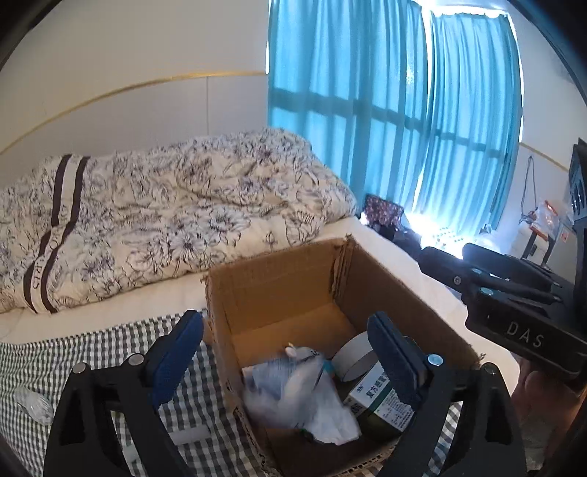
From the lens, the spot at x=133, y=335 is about 34.1 centimetres away.
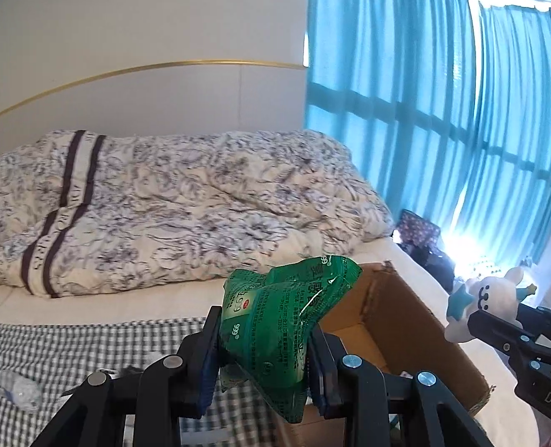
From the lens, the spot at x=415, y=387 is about 5.7 centimetres away.
